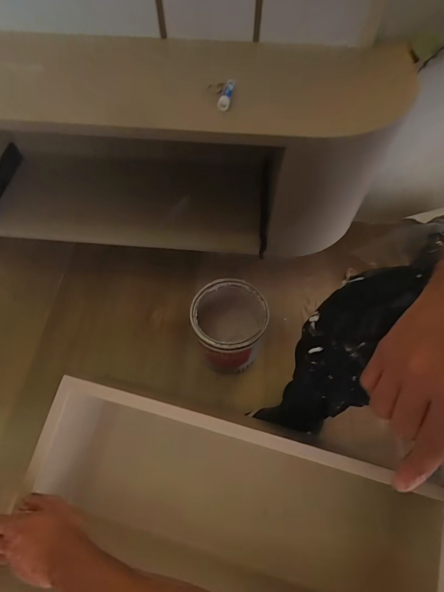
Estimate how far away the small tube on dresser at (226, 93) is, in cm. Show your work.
Edges: (230, 79), (222, 111)
Actual span ≈ 5.3 cm
Span in the image = √((230 - 222)² + (111 - 79)²) = 33 px
Focal length ≈ 310 px
Distance = focal length × actual span / span in the image = 310 × 5.3 / 33 = 49.8 cm
